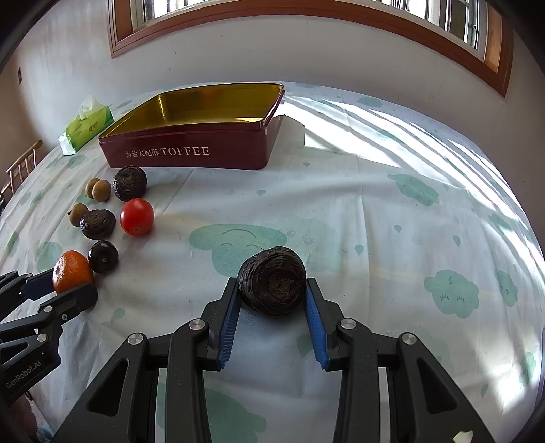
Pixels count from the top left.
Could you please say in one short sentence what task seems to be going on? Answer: A robot seems to be picking up small round, fruit-like items from a table.
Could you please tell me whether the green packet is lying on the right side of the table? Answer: No, it's on the left side.
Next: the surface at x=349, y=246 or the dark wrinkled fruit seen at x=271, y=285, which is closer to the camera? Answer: the dark wrinkled fruit seen at x=271, y=285
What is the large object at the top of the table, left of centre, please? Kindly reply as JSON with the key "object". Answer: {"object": "dark red box with a yellowish inside"}
